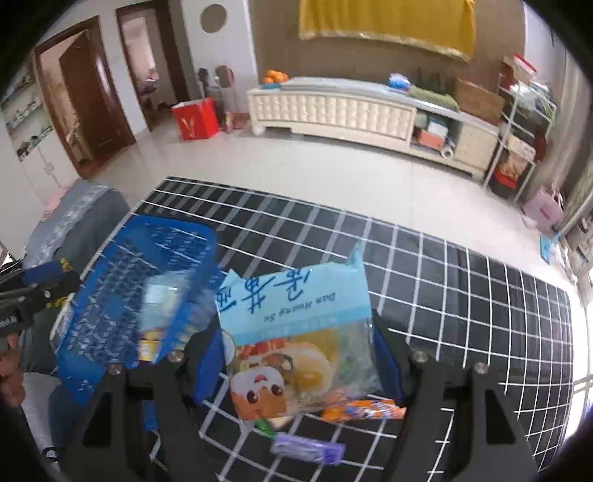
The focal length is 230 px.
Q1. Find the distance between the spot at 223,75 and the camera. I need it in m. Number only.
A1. 1.449

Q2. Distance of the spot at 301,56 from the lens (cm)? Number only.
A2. 123.3

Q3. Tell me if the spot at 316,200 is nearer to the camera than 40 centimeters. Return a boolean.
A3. false

